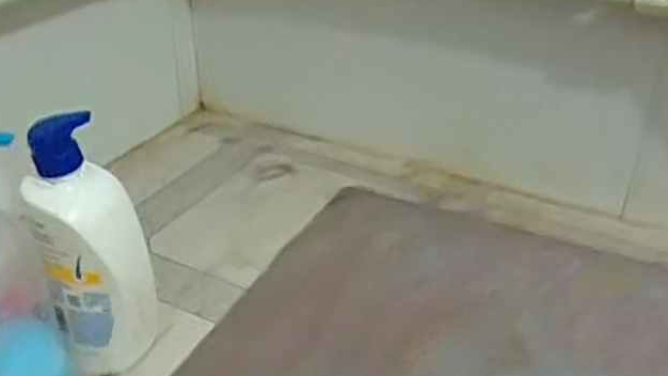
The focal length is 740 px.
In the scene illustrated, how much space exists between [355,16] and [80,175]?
0.517 meters

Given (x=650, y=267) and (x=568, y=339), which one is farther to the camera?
(x=650, y=267)

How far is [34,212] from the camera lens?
58.2cm

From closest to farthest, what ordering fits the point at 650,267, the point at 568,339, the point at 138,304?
the point at 138,304
the point at 568,339
the point at 650,267

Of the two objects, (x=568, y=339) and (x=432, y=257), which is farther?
(x=432, y=257)

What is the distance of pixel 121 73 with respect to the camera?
111.7 centimetres

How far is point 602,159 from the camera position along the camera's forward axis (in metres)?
0.891

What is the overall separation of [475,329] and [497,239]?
0.540 ft

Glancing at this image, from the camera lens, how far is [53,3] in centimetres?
103.8

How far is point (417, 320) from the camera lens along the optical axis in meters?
0.734

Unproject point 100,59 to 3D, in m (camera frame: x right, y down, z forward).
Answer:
(-0.347, -0.191, 1.103)

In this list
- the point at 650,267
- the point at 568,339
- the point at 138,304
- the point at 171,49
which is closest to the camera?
the point at 138,304

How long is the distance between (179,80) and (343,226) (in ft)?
1.311

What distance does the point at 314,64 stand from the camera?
3.775 feet

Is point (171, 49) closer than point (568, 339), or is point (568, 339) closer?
point (568, 339)

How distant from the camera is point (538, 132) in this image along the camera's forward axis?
916mm

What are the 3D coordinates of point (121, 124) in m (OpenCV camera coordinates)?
(-0.337, -0.101, 1.174)

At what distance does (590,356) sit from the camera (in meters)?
0.687

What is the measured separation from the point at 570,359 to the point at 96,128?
0.821 metres

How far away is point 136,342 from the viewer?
2.128 ft

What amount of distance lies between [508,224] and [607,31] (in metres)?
0.249

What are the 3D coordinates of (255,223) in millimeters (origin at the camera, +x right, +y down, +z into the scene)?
(-95, 43, 897)

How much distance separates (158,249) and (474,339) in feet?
1.168
